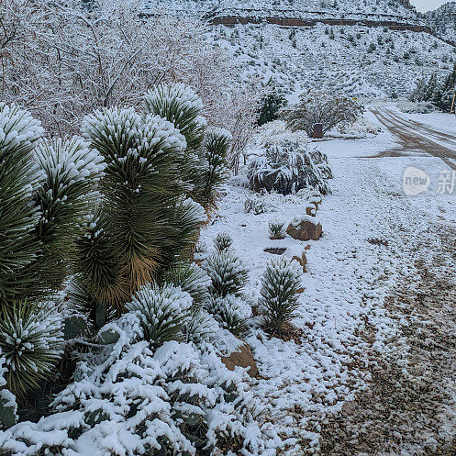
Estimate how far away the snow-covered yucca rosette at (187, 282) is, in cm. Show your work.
Edges: (166, 272), (204, 302)
Real size ≈ 31.6 cm
Apparent size = √((204 − 166)² + (302 − 272)²) = 48 px
Focal length ≈ 410 px
Depth = focal length × real size / apparent size = 410 × 31.6 / 48 = 269.9 cm
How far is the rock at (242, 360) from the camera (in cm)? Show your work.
Edges: (237, 348), (256, 377)
Real size ≈ 25.9 cm
Apparent size = √((256 − 237)² + (377 − 348)²) = 35 px
Depth = focal length × real size / apparent size = 410 × 25.9 / 35 = 303.4 cm
